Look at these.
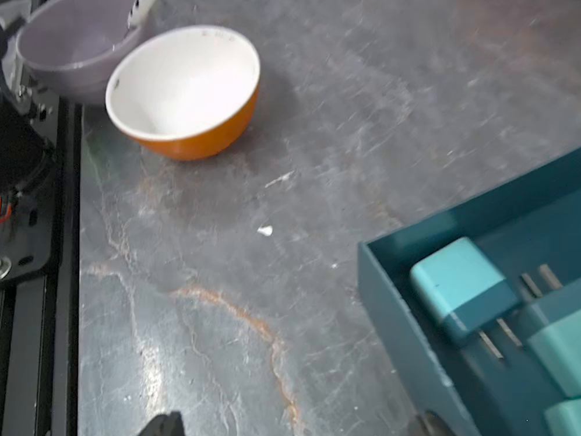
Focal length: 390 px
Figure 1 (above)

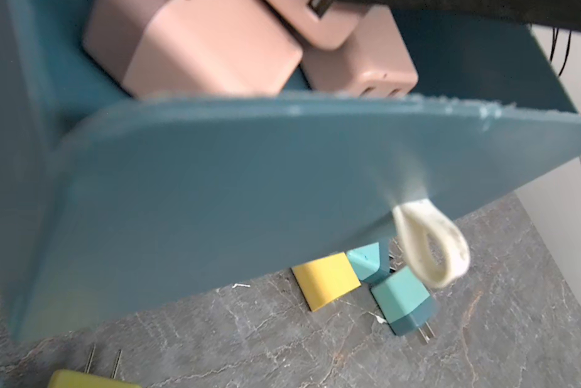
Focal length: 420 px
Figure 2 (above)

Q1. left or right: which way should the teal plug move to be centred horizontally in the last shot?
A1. Left.

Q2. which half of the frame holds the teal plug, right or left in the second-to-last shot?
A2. Right.

